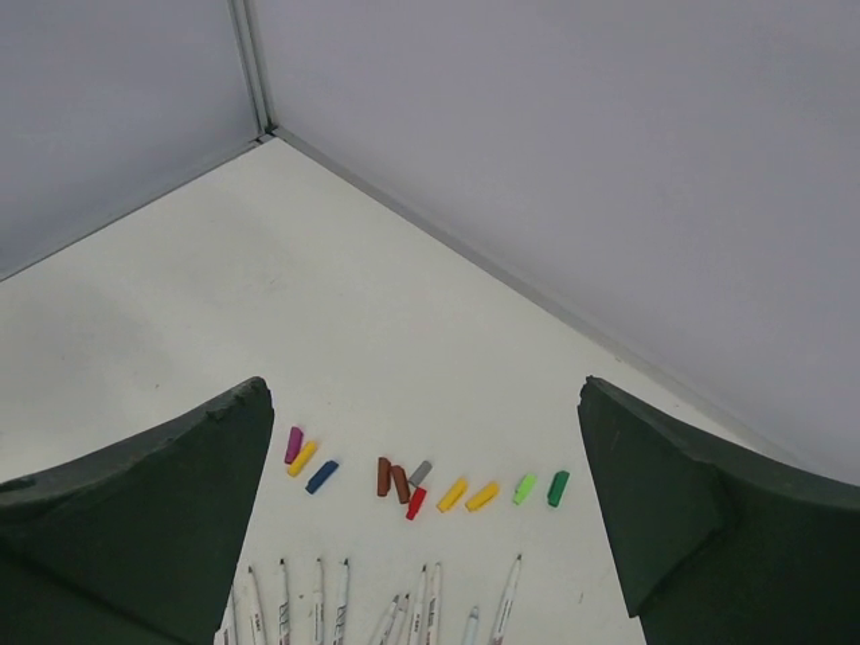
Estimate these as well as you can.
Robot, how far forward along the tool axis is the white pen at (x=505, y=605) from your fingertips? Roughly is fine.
Roughly 0.03 m.

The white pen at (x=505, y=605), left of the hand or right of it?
Right.

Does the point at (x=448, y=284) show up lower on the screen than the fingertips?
No.

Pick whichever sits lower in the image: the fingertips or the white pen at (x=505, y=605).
The white pen at (x=505, y=605).

